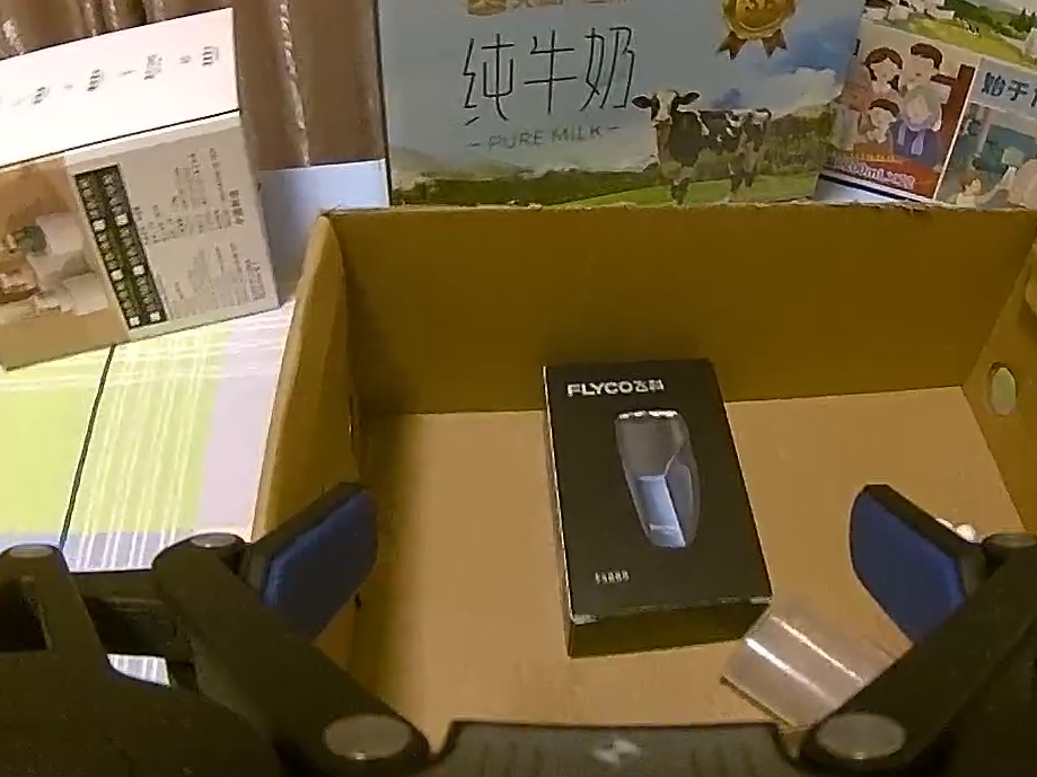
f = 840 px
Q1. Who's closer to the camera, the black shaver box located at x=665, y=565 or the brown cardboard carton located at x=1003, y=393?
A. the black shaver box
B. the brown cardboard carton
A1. A

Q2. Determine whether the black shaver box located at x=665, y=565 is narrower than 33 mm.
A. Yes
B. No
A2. B

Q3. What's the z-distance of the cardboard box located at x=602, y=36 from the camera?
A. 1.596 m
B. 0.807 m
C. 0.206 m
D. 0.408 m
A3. D

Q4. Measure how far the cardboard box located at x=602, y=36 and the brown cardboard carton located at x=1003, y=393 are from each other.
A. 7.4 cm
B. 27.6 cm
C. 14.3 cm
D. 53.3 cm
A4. B

